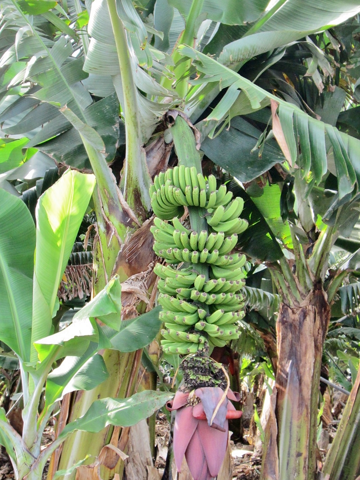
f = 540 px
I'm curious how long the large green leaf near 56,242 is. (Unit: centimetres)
71cm
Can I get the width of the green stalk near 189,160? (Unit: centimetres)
8cm
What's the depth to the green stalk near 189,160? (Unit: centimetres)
191cm
